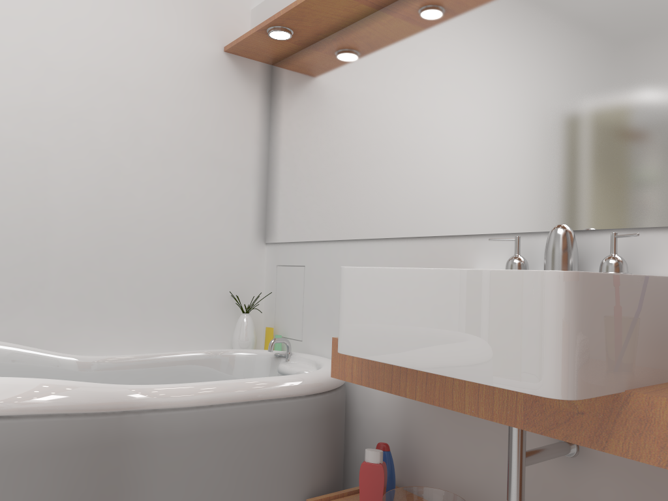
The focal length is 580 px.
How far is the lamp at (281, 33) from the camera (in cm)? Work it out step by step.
Edge pixels: (267, 32), (293, 32)
Physical size ~ 11.2 cm
Apparent size = 293 - 267 = 26 px
Depth = focal length * physical size / apparent size = 580 * 11.2 / 26 = 249.8 cm
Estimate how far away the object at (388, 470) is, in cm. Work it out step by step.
Edge pixels: (382, 442), (391, 490)
Physical size ~ 16.1 cm
Apparent size = sqrt((391 - 382)**2 + (490 - 442)**2) = 49 px
Depth = focal length * physical size / apparent size = 580 * 16.1 / 49 = 190.6 cm
